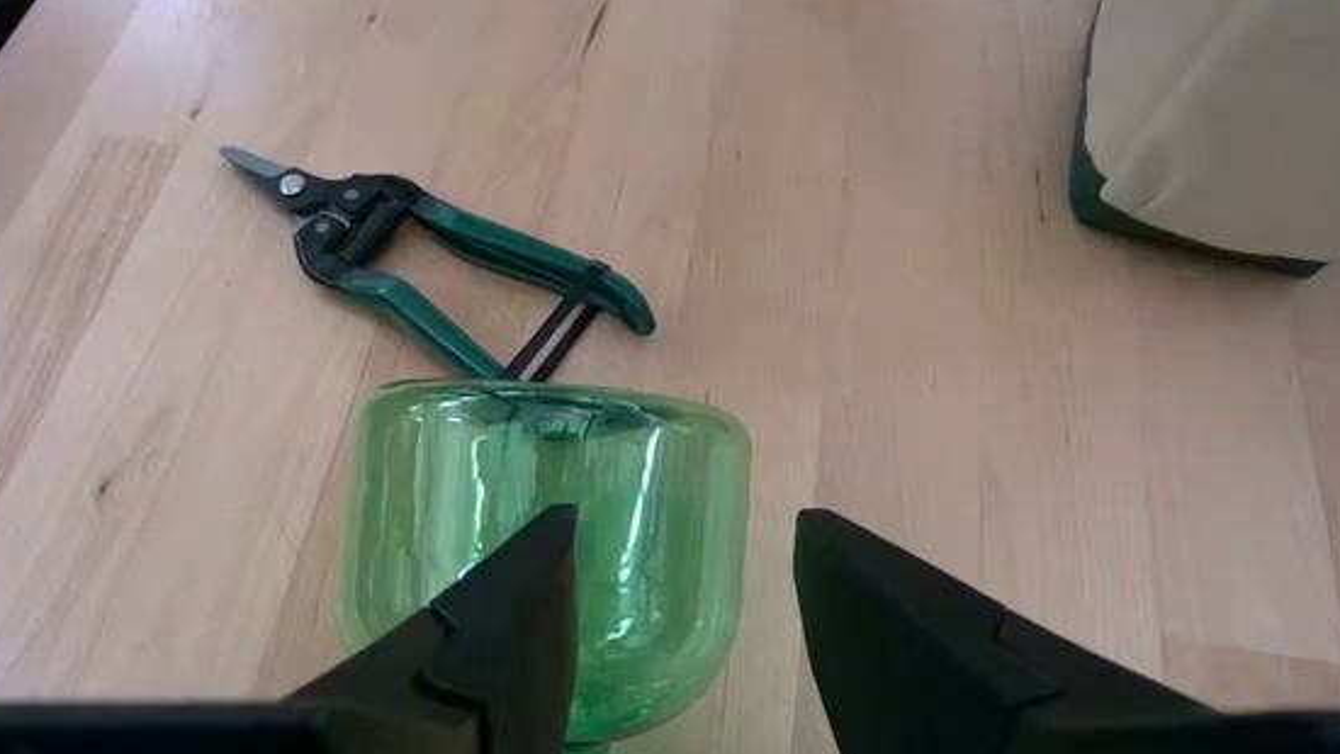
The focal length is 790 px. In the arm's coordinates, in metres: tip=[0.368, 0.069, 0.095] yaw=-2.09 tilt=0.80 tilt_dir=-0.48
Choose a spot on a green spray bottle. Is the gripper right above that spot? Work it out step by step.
Green spray bottle: at (660, 553)
Going straight down, the gripper lands at: (695, 591)
Gap right in the image ≈ -0.006 m
Gap up in the image ≈ 0.006 m
Image right, in the arm's axes = (cos(yaw), sin(yaw)) = (cos(-2.09), sin(-2.09)) = (-0.496, -0.868)
Image up, in the arm's axes = (-sin(yaw), cos(yaw)) = (0.868, -0.496)
Move = gap right × image right + gap up × image up = -0.006 × (-0.496, -0.868) + 0.006 × (0.868, -0.496) = (0.008, 0.002) m
Target = tip + move = (0.368, 0.069) + (0.008, 0.002) = (0.376, 0.071) m
Distance to move = √(0.008² + 0.002²) = 0.008 m
Lined up (within 0.02 m)? 0.008 < 0.02, so yes
